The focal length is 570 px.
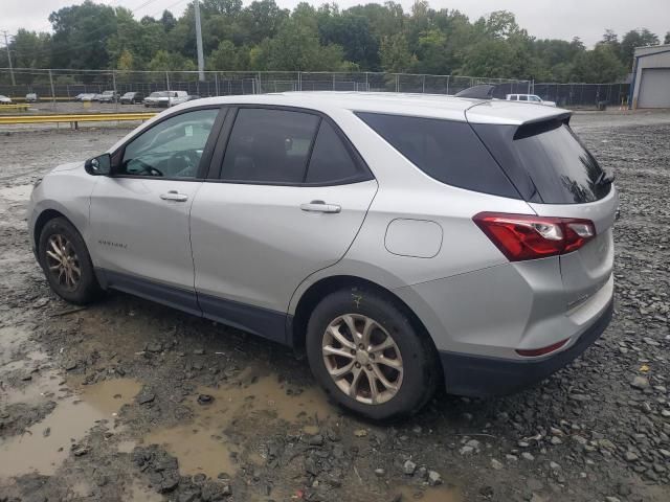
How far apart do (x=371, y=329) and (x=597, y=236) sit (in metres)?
1.25

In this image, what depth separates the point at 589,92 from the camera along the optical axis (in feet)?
164

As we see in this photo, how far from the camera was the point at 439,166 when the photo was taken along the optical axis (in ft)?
9.37

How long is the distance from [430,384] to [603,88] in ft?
182

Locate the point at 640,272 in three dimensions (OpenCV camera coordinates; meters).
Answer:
(2.95, 0.21, 5.50)

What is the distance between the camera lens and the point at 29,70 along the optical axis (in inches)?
974

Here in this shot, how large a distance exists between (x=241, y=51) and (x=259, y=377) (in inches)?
2682

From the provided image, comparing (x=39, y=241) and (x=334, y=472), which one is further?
(x=39, y=241)

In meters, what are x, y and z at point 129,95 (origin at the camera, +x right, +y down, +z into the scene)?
(-9.87, -7.46, 27.31)

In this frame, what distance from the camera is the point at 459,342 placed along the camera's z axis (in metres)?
2.74

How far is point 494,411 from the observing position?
3.27 m

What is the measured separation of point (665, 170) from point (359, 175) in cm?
1127

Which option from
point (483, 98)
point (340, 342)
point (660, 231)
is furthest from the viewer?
point (660, 231)

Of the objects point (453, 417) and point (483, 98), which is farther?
point (483, 98)

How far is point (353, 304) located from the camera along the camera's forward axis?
9.71 ft

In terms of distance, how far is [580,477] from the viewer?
8.93ft

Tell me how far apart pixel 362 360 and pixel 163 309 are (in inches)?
88.7

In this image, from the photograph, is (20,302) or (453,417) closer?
(453,417)

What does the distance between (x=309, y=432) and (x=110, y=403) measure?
3.99 ft

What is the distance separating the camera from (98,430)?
3.09 meters

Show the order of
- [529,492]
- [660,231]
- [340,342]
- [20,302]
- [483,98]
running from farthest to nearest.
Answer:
[660,231]
[20,302]
[483,98]
[340,342]
[529,492]

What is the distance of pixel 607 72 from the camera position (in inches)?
2478

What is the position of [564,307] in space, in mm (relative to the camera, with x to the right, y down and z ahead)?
(1086, 270, 2691)
